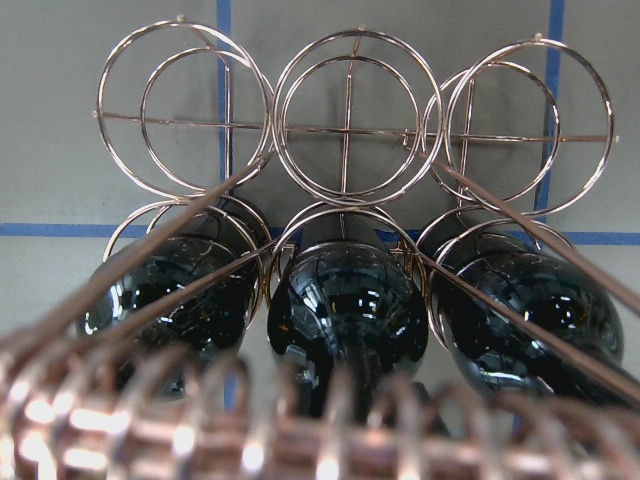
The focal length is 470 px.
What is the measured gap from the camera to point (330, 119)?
34.1cm

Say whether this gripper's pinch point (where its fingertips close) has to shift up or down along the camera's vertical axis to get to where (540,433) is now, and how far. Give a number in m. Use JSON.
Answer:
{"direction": "down", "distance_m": 0.019}

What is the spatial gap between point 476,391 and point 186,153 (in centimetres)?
25.5

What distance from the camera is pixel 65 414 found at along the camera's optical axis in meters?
0.112

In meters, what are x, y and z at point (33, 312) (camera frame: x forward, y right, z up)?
(0.370, -0.230, -0.058)

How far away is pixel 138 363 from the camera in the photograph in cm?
15.8

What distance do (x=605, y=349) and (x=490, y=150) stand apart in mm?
204

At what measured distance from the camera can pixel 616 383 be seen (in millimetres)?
146

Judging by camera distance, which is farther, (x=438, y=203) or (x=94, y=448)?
(x=438, y=203)

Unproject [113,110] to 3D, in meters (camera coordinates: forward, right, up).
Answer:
(0.342, -0.153, 0.095)

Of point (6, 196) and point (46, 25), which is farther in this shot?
point (6, 196)

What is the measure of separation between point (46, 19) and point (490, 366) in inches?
14.47

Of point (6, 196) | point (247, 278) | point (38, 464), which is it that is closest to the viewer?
point (38, 464)

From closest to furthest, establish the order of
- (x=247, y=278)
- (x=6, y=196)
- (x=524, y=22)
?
(x=247, y=278), (x=524, y=22), (x=6, y=196)

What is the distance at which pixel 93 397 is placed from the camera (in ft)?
0.392

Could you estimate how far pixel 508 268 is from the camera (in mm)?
210

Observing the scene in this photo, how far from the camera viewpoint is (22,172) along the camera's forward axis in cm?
35.0

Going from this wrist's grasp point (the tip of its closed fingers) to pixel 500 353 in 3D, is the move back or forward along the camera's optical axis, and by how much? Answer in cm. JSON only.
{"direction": "forward", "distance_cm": 3.6}

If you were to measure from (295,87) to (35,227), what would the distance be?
227 mm

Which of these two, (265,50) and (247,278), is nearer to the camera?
(247,278)

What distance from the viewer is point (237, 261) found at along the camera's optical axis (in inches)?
8.65

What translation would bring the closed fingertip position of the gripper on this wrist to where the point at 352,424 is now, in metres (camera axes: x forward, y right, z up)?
(0.006, -0.001, -0.008)

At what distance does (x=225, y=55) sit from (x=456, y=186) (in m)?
0.193

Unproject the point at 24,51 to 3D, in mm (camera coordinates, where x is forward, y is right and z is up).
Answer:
(335, -216, 137)

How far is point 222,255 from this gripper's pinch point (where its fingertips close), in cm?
9.4

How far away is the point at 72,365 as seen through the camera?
12.3cm

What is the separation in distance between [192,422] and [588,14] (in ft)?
1.208
